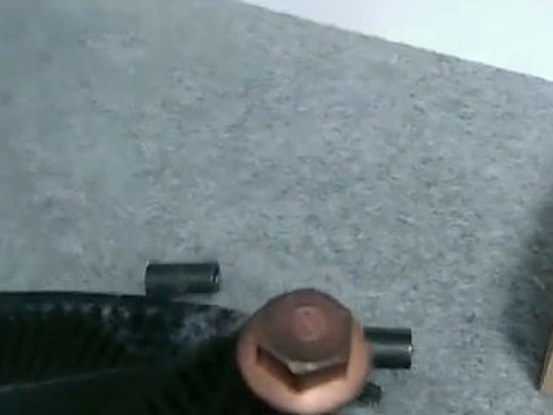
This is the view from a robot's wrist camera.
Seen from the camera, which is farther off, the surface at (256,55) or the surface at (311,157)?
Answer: surface at (256,55)
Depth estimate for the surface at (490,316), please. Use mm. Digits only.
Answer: 292
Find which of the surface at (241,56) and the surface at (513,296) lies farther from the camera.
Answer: surface at (241,56)
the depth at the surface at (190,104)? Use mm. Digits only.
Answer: 425
